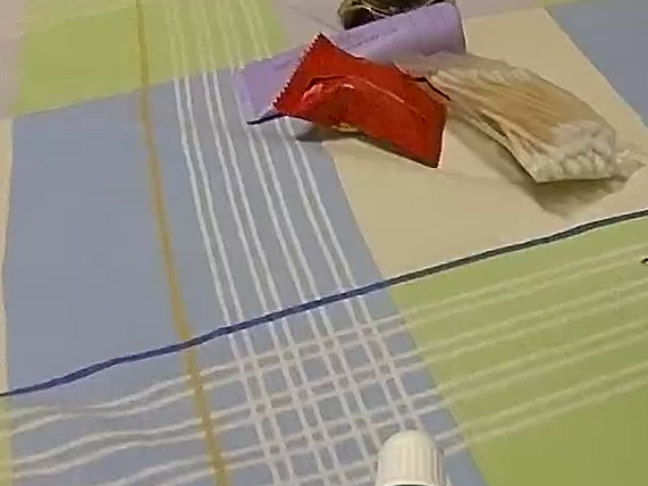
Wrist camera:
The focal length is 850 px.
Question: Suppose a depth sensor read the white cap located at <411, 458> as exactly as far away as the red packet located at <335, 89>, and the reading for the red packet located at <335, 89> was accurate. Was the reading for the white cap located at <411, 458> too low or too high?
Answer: too high

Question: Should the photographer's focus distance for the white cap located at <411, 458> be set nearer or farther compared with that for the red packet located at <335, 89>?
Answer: nearer

